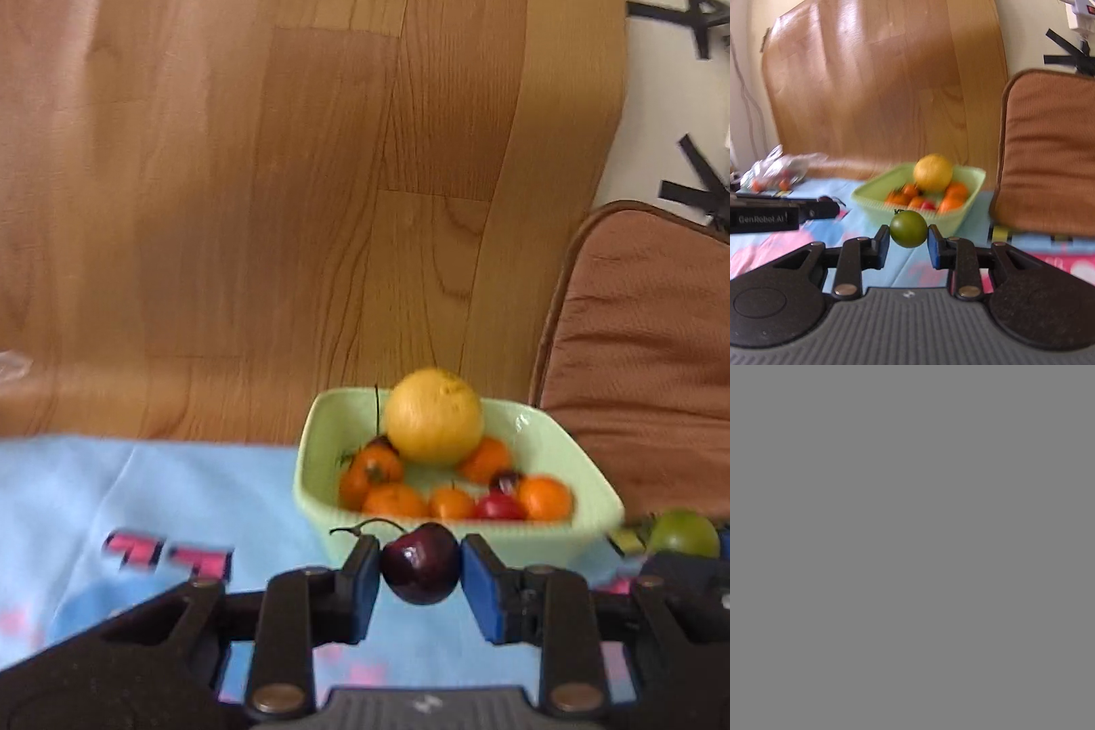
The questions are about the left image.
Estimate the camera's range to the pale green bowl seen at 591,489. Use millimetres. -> 292 mm or so.
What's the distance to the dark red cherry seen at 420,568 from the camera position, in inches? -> I'd estimate 5.6 in.
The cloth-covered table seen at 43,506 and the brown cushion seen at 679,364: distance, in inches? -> Estimated: 21.9 in.
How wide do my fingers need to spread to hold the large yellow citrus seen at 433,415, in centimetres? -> I'd put it at 6.7 cm.
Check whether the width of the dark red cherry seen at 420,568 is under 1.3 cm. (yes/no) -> No
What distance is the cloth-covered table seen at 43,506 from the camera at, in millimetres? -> The cloth-covered table seen at 43,506 sits about 255 mm away.
